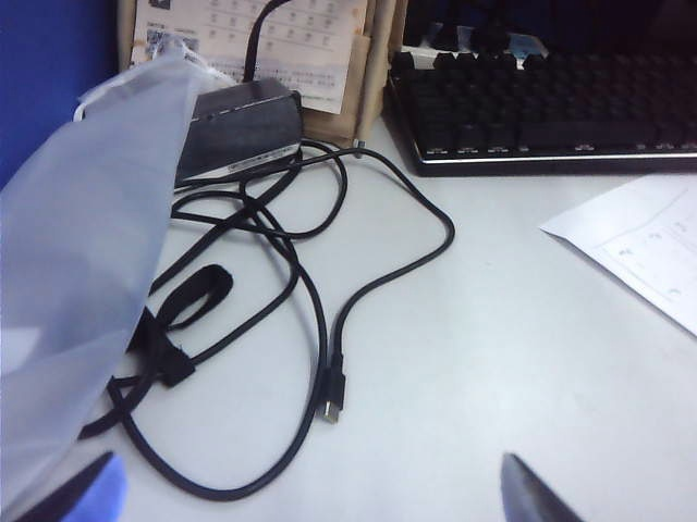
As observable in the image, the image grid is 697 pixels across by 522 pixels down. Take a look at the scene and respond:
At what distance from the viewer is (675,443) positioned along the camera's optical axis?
0.732 ft

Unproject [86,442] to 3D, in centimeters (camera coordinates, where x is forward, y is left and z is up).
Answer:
(19.7, 10.7, -7.1)

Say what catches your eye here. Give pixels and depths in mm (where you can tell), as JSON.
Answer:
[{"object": "clear plastic bag", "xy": [76, 250]}, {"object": "paper", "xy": [643, 246], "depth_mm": 331}, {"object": "black adapter", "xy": [234, 124], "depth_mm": 310}]

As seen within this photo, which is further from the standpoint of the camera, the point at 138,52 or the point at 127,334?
the point at 138,52

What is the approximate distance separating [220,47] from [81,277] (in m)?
0.21

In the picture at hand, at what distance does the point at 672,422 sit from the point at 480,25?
0.40 meters

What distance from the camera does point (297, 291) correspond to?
10.53 inches

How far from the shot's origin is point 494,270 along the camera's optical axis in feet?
0.97

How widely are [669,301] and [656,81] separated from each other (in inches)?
9.74

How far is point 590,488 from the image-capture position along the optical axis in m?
0.20

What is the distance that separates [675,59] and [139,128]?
479 mm

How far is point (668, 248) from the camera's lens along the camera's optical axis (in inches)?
13.05

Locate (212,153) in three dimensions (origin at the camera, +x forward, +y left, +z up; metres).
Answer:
(0.313, 0.091, 0.069)

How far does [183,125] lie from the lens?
0.28 meters

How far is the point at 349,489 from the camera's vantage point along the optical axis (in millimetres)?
193

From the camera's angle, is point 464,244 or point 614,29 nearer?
point 464,244

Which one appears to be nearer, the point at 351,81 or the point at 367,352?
the point at 367,352

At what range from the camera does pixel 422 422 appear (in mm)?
218
